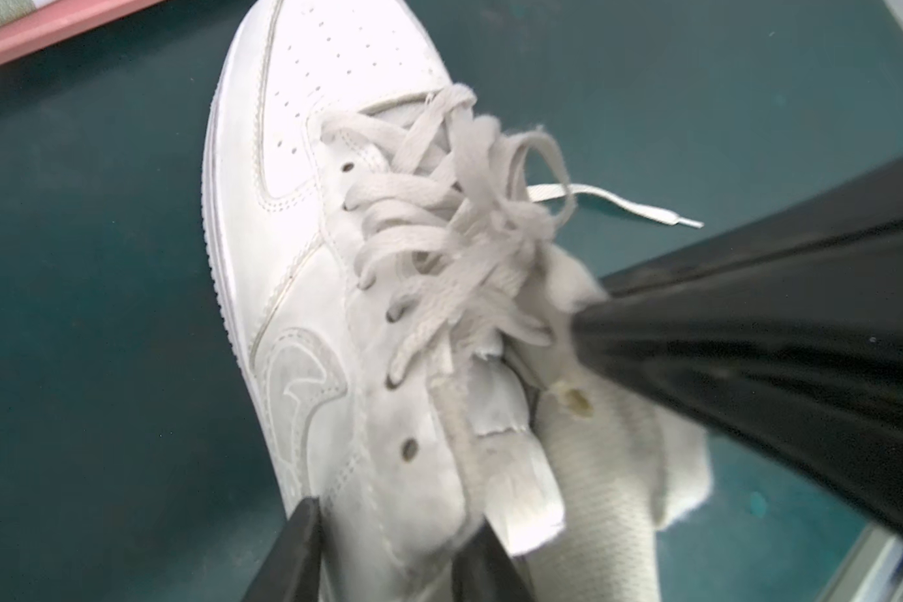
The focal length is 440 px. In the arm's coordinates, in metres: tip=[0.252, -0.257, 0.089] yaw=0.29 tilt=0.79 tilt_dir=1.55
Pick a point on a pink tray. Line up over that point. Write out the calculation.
Pink tray: pixel (41, 29)
Spot straight below the gripper: (392, 531)
Error right in the image ≈ -0.115 m
Error up in the image ≈ 0.150 m
Image right, in the arm's axes = (cos(yaw), sin(yaw)) = (cos(0.29), sin(0.29)) = (0.958, 0.286)
Image up, in the arm's axes = (-sin(yaw), cos(yaw)) = (-0.286, 0.958)
Move = error right × image right + error up × image up = -0.115 × (0.958, 0.286) + 0.150 × (-0.286, 0.958) = (-0.153, 0.111) m
Goal = tip + move = (0.252, -0.257) + (-0.153, 0.111) = (0.099, -0.146) m
Length of the move = √((-0.153)² + 0.111²) = 0.189 m
Already lined up (within 0.02 m)? 0.189 ≥ 0.02, so no
